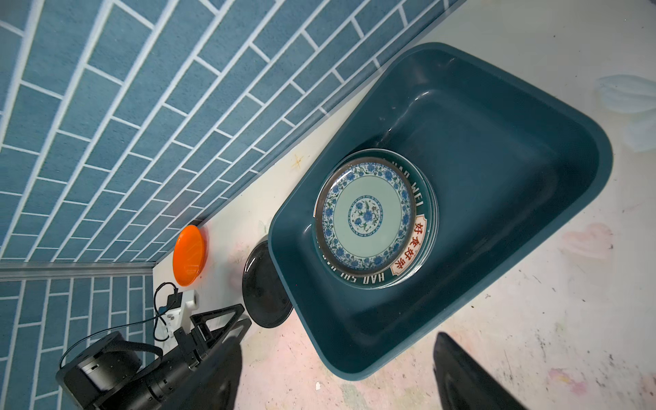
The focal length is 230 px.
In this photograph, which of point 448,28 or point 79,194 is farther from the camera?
point 79,194

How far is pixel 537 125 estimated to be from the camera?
24.0 centimetres

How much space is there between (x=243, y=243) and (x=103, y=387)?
0.289m

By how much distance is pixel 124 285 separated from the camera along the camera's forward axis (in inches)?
28.78

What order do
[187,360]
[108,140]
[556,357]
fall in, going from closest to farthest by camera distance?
[556,357], [187,360], [108,140]

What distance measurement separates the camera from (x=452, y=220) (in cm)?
30.1

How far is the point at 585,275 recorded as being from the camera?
231 millimetres

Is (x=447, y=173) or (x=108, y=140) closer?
(x=447, y=173)

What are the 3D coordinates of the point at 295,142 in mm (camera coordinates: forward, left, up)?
(486, 79, 140)

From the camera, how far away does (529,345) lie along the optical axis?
245 mm

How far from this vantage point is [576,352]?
226mm

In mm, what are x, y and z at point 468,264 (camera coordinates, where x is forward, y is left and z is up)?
(278, -162, -57)

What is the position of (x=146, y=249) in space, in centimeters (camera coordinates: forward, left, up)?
(71.4, 58.0, -10.2)

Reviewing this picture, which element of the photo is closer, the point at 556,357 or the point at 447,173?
the point at 556,357

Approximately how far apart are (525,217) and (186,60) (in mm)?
462

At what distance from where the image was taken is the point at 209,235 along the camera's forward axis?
1.990 ft

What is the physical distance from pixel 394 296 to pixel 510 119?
0.249 meters

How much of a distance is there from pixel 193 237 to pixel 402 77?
0.613 meters

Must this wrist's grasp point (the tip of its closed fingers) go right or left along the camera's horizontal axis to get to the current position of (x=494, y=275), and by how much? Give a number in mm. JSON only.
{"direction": "right", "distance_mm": 148}

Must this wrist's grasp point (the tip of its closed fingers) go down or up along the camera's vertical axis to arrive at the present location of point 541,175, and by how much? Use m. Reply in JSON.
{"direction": "up", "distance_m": 0.091}

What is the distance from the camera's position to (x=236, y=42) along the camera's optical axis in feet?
1.041

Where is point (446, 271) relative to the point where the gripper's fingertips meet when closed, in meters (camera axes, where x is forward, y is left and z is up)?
(0.199, -0.144, -0.017)

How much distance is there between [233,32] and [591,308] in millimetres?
502

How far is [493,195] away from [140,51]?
47.0 centimetres

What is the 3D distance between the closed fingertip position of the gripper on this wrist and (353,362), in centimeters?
24.1

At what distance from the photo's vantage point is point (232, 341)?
8.6 centimetres

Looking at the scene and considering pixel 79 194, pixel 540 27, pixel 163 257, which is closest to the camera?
pixel 540 27
